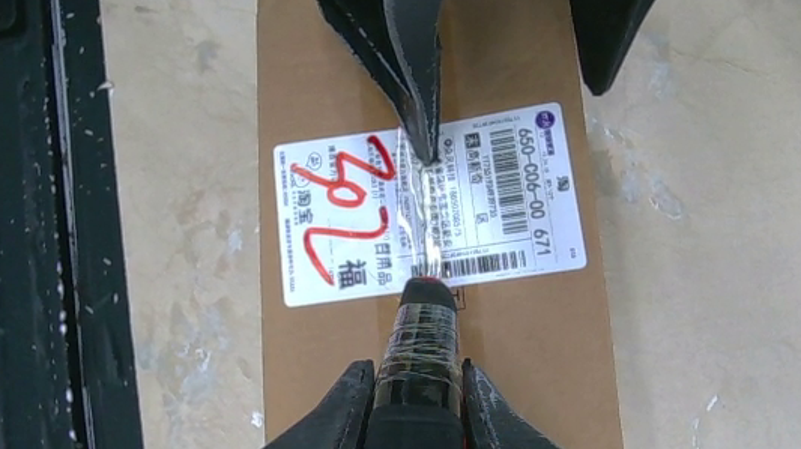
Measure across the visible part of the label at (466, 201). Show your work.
Real size ≈ 12.8 cm
Edge pixels: (280, 230), (572, 185)
Size in the image = √((572 - 280)² + (230 - 185)²) = 295 px
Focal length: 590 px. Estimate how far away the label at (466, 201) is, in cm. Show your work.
Depth = focal length · real size / size in the image = 590 · 12.8 / 295 = 25.6 cm
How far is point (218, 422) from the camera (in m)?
0.346
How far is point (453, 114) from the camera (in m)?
0.263
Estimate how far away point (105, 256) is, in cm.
37.8
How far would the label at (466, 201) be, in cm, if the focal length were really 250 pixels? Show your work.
Depth = focal length · real size / size in the image = 250 · 12.8 / 295 = 10.8 cm
